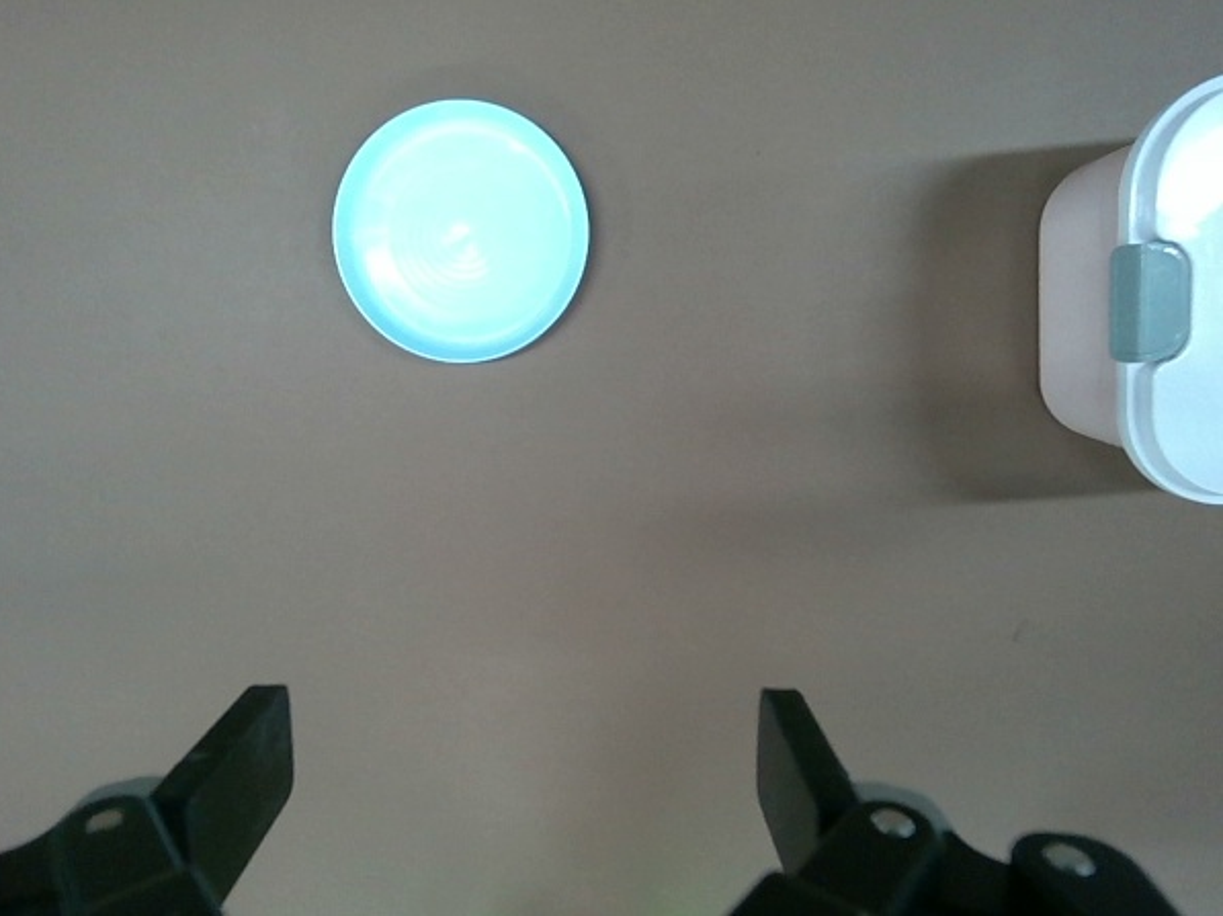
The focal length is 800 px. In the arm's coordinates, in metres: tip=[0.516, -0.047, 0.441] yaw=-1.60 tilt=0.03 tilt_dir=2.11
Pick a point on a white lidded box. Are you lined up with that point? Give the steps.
White lidded box: at (1174, 324)
Going straight down, the gripper lands at: (575, 454)
Offset right in the image ≈ 0.336 m
Offset up in the image ≈ 0.086 m
Image right, in the arm's axes = (cos(yaw), sin(yaw)) = (cos(-1.60), sin(-1.60)) = (-0.029, -1.000)
Image up, in the arm's axes = (-sin(yaw), cos(yaw)) = (1.000, -0.029)
Move = offset right × image right + offset up × image up = 0.336 × (-0.029, -1.000) + 0.086 × (1.000, -0.029) = (0.076, -0.338) m
New position = tip + move = (0.516, -0.047) + (0.076, -0.338) = (0.592, -0.385) m
Distance to move = √(0.076² + (-0.338)²) = 0.346 m
Lined up (within 0.02 m)? 0.346 ≥ 0.02, so no
